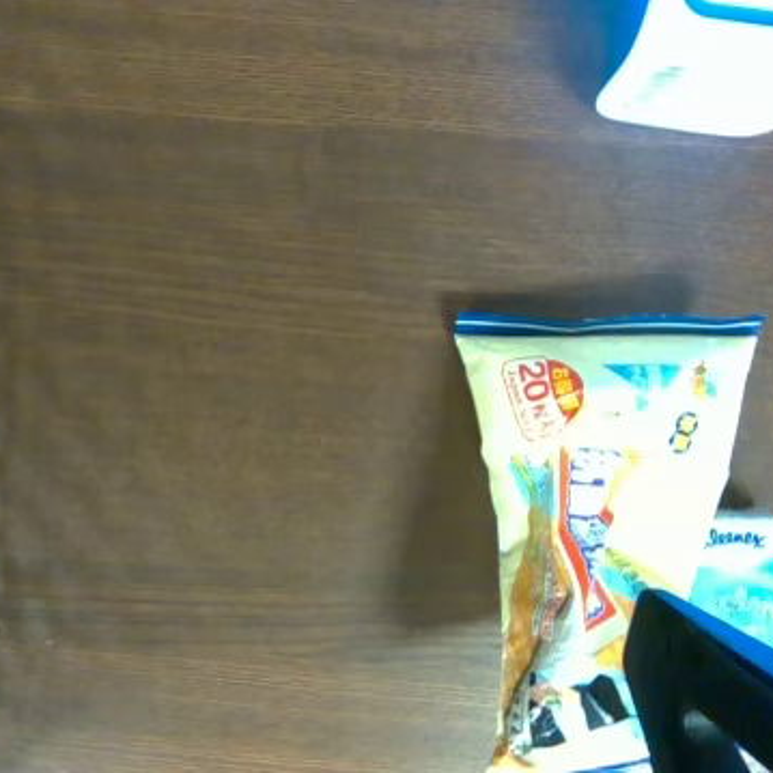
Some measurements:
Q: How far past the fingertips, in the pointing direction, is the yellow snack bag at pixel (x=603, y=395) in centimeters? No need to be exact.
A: 22 cm.
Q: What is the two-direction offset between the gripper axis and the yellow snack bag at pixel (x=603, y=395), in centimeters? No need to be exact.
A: Right: 14 cm and down: 7 cm.
